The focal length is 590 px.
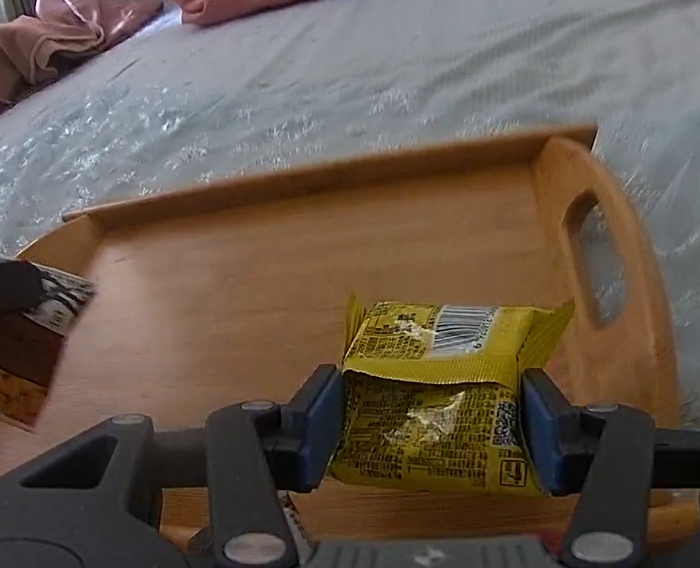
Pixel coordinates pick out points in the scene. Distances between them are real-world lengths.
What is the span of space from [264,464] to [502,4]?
706 mm

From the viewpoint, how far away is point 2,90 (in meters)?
1.122

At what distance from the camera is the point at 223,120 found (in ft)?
1.754

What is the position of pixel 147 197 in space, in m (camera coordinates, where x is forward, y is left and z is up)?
(0.393, 0.141, 0.057)

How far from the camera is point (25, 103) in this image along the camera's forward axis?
1076 millimetres

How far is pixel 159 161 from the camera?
0.502m

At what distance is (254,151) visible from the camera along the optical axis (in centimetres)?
46.0

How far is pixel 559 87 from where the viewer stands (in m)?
0.414

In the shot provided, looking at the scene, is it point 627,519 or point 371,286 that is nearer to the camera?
point 627,519

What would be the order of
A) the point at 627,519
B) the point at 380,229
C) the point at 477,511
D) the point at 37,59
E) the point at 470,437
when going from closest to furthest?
1. the point at 627,519
2. the point at 470,437
3. the point at 477,511
4. the point at 380,229
5. the point at 37,59

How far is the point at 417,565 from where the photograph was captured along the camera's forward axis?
0.057 m

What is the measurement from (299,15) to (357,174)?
658 mm

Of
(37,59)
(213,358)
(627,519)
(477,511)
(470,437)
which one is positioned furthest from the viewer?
(37,59)

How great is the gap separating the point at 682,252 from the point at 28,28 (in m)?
1.357

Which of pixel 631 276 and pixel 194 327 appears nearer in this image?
pixel 631 276

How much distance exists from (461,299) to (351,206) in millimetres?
110

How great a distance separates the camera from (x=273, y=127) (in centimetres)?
48.8

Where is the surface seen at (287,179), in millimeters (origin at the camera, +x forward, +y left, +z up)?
(363, 39, 64)

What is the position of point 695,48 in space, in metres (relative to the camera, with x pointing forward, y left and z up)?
(0.414, -0.289, 0.197)

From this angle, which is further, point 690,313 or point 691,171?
point 691,171

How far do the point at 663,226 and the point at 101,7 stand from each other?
1588mm

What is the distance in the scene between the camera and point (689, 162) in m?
0.282

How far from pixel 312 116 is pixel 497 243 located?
0.251m
